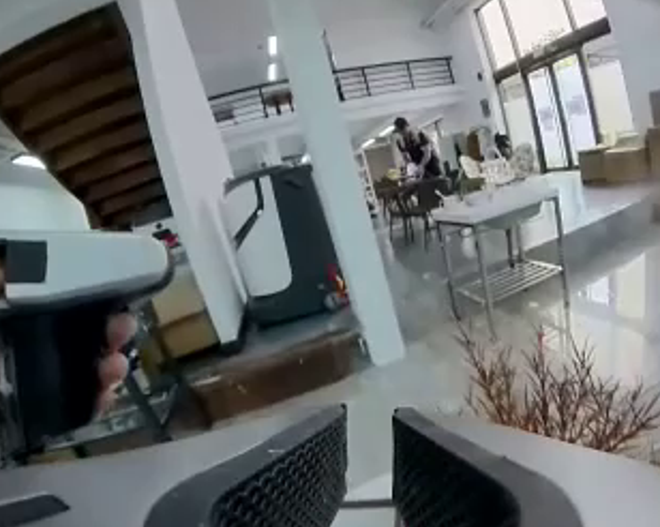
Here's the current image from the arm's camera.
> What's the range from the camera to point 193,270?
roughly 6.3 ft
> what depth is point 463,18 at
roughly 15.0 ft
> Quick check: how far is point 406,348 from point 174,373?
roughly 4.6 ft
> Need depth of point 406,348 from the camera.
roughly 6.7 ft
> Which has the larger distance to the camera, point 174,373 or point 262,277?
point 262,277
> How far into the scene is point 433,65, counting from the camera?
roughly 16.1 ft
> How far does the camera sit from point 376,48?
roughly 15.6 ft
